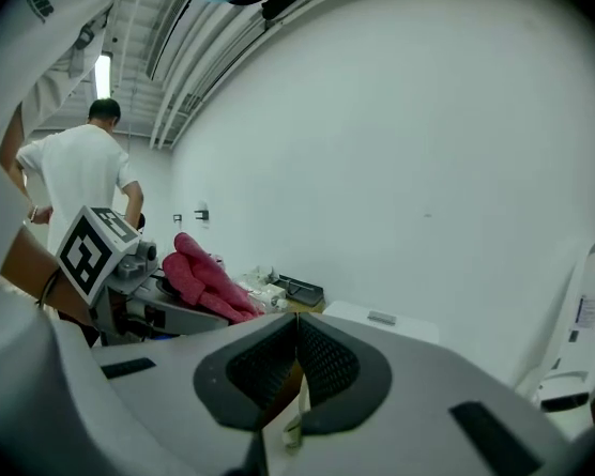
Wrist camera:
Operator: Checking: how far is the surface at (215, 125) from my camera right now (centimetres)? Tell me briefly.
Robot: 142.3 cm from the camera.
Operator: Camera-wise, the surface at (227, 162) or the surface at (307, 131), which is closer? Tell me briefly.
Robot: The surface at (307, 131) is closest.
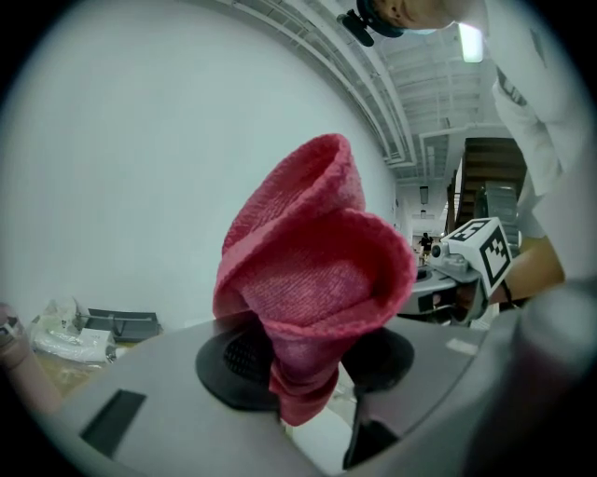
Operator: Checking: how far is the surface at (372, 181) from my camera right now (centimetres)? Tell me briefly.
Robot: 166.5 cm from the camera.
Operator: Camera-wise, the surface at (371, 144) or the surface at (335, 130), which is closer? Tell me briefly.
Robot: The surface at (335, 130) is closest.
